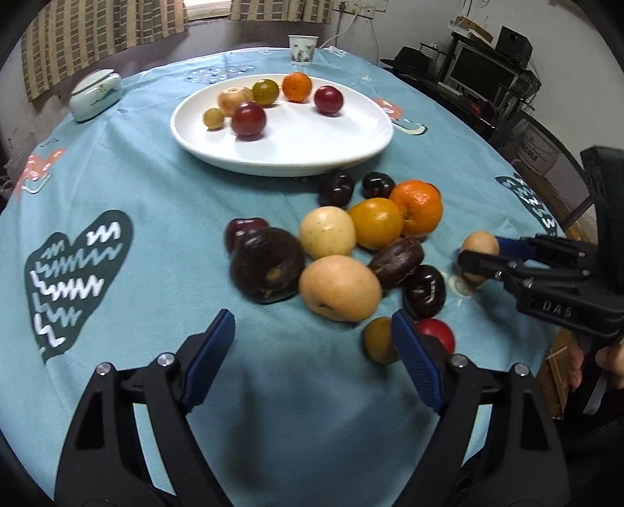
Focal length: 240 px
Taking depth into account, pixel (x=304, y=330) and pixel (x=153, y=202) are 6.5 inches apart.
As the crow flies, pixel (x=298, y=182) to pixel (x=251, y=200) is 1.8 inches.
Of the two, pixel (x=308, y=249) and pixel (x=251, y=200), the farther is pixel (x=251, y=200).
